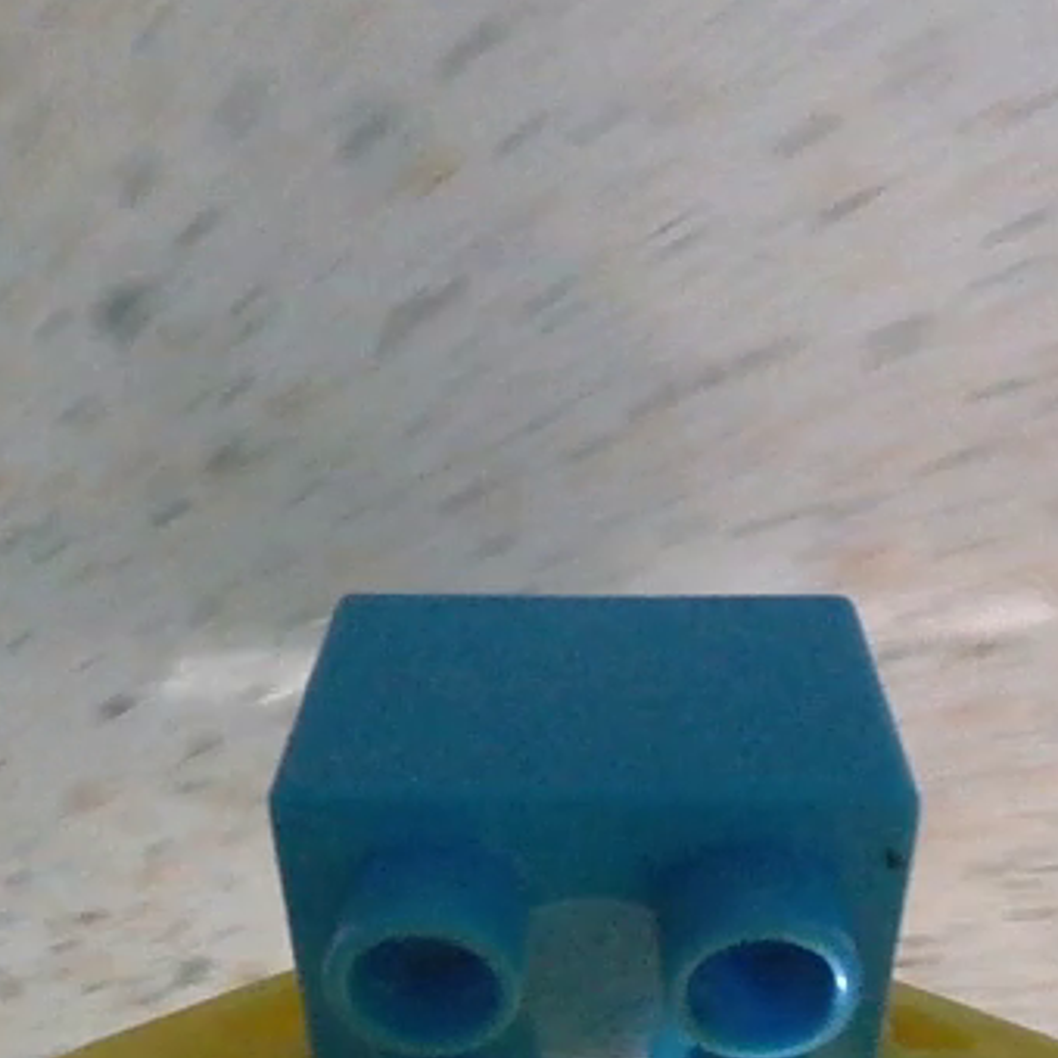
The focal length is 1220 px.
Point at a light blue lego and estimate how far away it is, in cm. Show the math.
Pixel: (595, 835)
Opposite edges: (300, 969), (888, 969)
Span in pixels = 888 - 300 = 588 px
Physical span: about 3.2 cm
Depth = focal length * physical span / span in pixels = 1220 * 3.2 / 588 = 6.6 cm
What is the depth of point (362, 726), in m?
0.066
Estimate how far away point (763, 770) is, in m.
0.064
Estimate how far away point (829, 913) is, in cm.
6.2
